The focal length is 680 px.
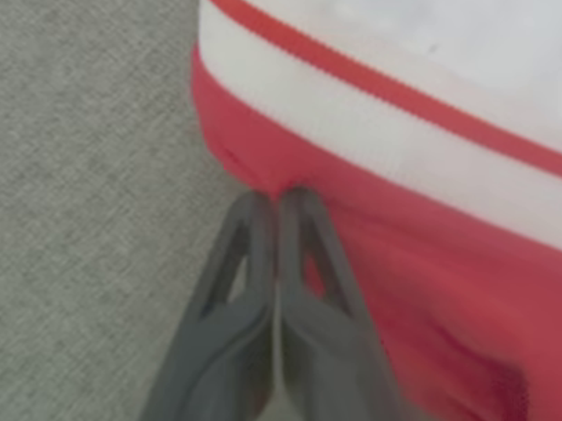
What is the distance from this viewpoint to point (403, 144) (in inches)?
3.97

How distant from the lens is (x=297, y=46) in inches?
3.97

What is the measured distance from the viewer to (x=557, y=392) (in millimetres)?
103

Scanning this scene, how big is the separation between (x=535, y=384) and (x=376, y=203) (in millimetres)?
37

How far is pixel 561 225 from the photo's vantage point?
101 mm

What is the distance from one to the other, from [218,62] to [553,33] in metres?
0.054

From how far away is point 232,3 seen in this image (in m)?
0.103

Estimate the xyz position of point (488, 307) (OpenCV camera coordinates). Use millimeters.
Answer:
(32, 15, 106)

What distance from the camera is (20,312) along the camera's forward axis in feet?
0.495

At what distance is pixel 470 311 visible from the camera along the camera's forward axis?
0.107 metres

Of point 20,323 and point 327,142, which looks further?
point 20,323

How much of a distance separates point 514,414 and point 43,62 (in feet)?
0.430

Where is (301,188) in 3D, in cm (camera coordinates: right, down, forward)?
(0.3, -0.4, 10.5)

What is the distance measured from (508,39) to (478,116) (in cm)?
1.5

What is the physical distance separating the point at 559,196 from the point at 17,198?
0.385 feet

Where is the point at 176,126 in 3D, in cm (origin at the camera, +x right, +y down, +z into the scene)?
(-2.5, -2.0, 15.8)

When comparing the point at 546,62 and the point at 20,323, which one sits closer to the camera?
the point at 546,62

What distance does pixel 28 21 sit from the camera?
0.169 meters

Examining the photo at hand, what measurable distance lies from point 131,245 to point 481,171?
0.082 m

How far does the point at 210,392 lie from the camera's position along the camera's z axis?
0.234ft

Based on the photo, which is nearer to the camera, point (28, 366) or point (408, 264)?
point (408, 264)
